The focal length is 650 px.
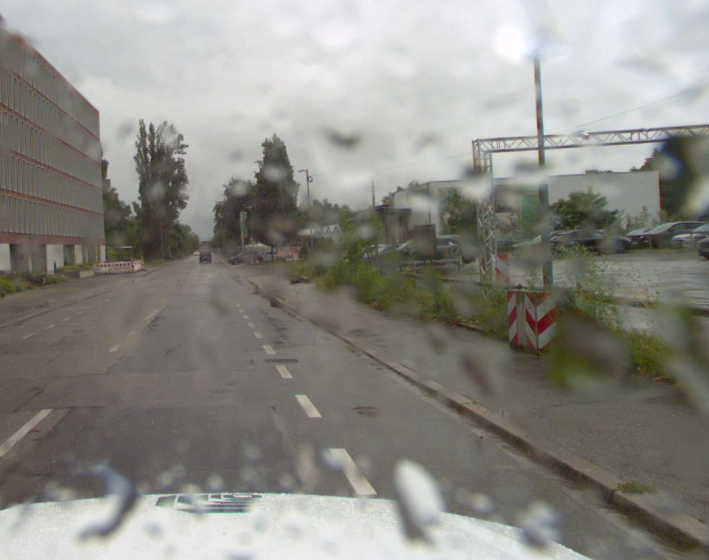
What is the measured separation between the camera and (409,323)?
14.2 metres

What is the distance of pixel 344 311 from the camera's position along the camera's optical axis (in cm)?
1699

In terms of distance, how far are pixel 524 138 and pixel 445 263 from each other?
41.3 feet

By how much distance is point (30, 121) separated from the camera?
173 ft

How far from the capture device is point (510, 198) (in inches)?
3052

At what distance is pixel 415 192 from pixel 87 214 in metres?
39.7

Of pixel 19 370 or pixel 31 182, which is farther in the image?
pixel 31 182

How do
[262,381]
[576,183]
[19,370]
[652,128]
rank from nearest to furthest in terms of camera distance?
[262,381] → [19,370] → [652,128] → [576,183]

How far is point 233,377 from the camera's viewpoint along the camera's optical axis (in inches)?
323

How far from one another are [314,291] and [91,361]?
56.2 feet

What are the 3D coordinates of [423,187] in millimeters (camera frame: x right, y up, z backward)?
(6956, 10615, -78518)

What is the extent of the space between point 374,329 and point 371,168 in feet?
42.5

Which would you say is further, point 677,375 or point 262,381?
point 262,381

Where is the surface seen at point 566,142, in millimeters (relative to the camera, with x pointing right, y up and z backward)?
(4166, 2853, -14855)

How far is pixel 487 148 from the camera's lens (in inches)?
575

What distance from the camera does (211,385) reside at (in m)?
7.56

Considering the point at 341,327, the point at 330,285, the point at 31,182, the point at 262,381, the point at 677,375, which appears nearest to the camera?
the point at 677,375

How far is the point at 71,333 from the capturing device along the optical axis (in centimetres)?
1378

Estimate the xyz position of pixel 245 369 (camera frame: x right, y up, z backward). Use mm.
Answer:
(-1526, -1203, -8699)

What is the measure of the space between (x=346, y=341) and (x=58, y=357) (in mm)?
5073

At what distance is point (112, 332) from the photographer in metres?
13.7

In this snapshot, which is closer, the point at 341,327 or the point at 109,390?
the point at 109,390

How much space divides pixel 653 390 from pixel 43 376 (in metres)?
7.19
